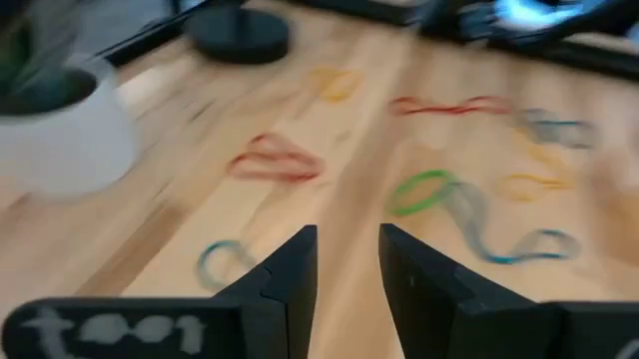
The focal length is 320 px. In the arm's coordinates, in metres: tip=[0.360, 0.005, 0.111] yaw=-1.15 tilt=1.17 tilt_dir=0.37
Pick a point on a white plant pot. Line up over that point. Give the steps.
White plant pot: pixel (67, 146)
Where the gripper would land: below the image
Error right in the image ≈ -0.189 m
Error up in the image ≈ 0.121 m
Image right, in the arm's axes = (cos(yaw), sin(yaw)) = (cos(-1.15), sin(-1.15)) = (0.408, -0.913)
Image up, in the arm's axes = (-sin(yaw), cos(yaw)) = (0.913, 0.408)
Move = error right * image right + error up * image up = -0.189 * (0.408, -0.913) + 0.121 * (0.913, 0.408) = (0.033, 0.222) m
New position = tip + move = (0.360, 0.005) + (0.033, 0.222) = (0.393, 0.227) m
Distance to move = sqrt(0.033^2 + 0.222^2) = 0.224 m
Lined up to begin with (within 0.02 m)? 0.224 >= 0.02, so no
